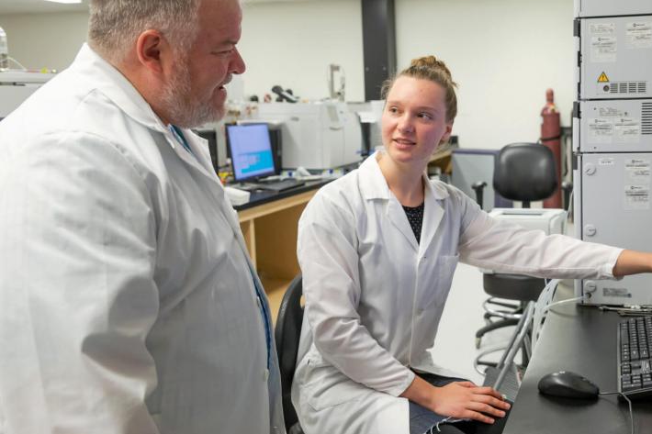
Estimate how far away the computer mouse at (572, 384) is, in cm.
118.8
